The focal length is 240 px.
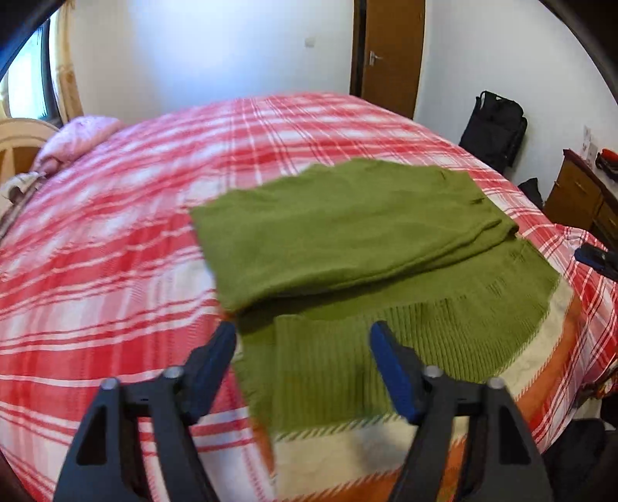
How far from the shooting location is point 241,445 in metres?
0.10

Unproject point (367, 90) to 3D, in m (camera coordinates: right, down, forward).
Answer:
(0.615, -1.654, 1.763)

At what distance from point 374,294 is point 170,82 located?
2185 mm

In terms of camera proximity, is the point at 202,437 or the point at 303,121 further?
the point at 303,121

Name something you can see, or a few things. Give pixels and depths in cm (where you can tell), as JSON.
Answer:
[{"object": "green sweater", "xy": [359, 247], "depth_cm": 20.4}, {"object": "black bag", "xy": [494, 128]}, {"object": "brown door", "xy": [390, 50]}, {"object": "pink pillow", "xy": [77, 135]}]

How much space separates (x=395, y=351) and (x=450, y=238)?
0.18m

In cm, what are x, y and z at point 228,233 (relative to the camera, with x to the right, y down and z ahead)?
(-6.9, -2.9, 21.1)

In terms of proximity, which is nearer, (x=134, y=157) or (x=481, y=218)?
(x=481, y=218)

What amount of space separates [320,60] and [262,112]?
162.1cm

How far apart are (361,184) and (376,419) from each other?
10.57 inches

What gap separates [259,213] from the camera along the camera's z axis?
236 millimetres

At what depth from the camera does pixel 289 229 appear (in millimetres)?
214

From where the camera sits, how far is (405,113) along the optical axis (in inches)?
82.21

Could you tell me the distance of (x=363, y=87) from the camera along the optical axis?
1731mm

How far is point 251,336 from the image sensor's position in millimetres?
150

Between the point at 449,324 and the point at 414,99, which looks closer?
the point at 449,324

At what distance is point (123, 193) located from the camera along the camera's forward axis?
32.2 centimetres

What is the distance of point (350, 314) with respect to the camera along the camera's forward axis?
0.544 ft
